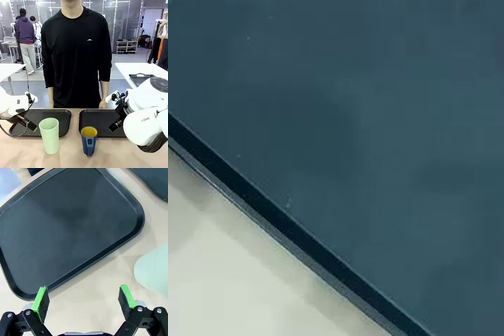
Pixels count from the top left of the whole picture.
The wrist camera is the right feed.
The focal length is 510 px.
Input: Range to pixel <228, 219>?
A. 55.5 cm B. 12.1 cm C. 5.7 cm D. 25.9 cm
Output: D. 25.9 cm
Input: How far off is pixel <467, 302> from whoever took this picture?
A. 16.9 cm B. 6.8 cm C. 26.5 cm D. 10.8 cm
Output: C. 26.5 cm
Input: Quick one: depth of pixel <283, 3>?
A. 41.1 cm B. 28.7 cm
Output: B. 28.7 cm
